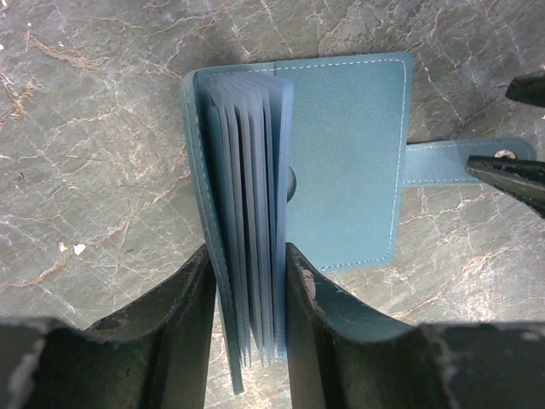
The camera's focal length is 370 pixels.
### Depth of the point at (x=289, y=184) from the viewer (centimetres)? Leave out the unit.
17.3

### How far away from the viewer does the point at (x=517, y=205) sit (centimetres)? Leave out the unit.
20.4

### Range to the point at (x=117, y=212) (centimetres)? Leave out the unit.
16.9

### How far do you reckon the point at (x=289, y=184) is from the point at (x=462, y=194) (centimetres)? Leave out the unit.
9.3

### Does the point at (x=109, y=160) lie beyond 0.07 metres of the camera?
Yes.

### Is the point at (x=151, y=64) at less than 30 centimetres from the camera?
Yes.

